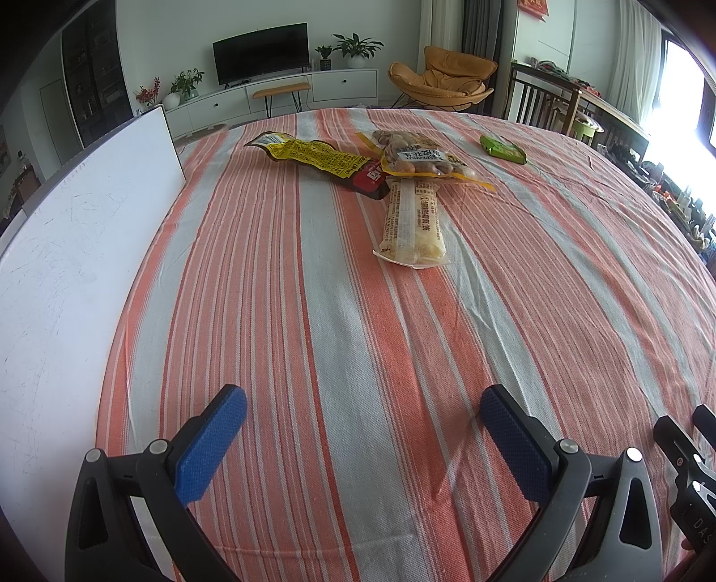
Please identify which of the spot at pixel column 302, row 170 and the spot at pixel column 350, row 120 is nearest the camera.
The spot at pixel column 302, row 170
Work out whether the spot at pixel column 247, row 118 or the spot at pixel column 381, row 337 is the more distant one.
The spot at pixel column 247, row 118
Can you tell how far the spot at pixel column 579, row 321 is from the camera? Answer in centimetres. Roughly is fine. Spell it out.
Thirteen centimetres
